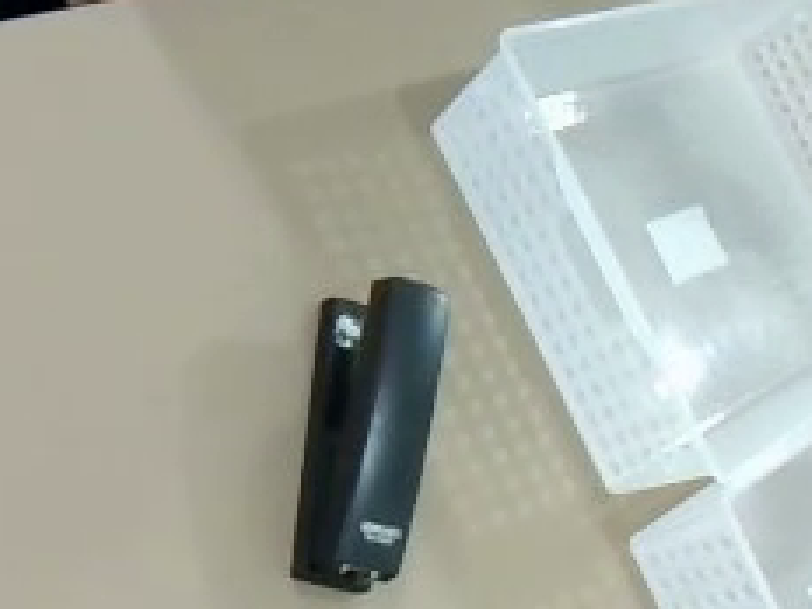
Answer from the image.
What is the longest measurement of the black stapler at pixel [379, 355] in cm?
=> 11.8 cm.
